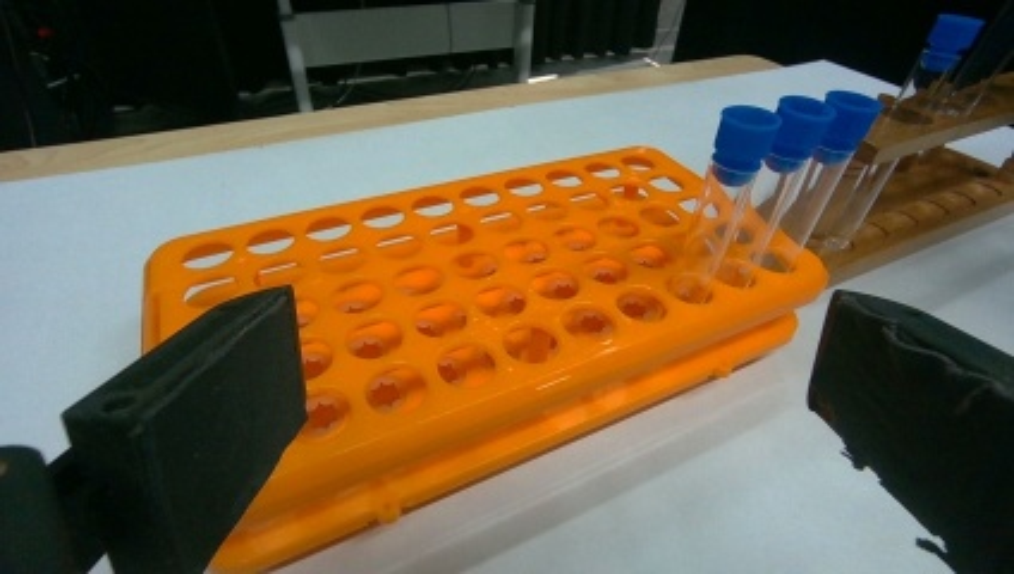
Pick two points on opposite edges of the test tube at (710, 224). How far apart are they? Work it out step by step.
Physical size ~ 6.9 cm
Edges: (683, 296), (754, 109)
Apparent size = sqrt((754 - 683)**2 + (296 - 109)**2) = 200 px
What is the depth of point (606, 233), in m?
0.226
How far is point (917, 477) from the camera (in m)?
0.068
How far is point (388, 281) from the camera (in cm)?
18.9
